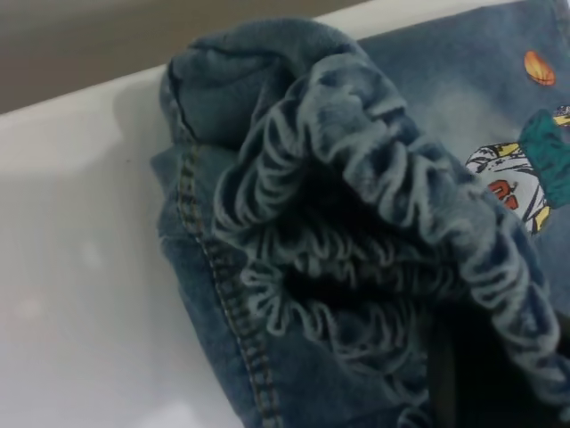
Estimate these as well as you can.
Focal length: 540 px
Q: What is the depth value of the surface at (130, 331)?
(A) 10.0 inches (B) 2.2 inches (C) 4.7 inches (D) 21.0 inches
A: (A) 10.0 inches
Q: The surface at (106, 160): more than 15 inches from the lens or not?
(A) Yes (B) No
A: (B) No
Q: which one closer to camera, the surface at (519, 304) or the surface at (70, 282)?
(A) the surface at (519, 304) (B) the surface at (70, 282)
A: (A) the surface at (519, 304)
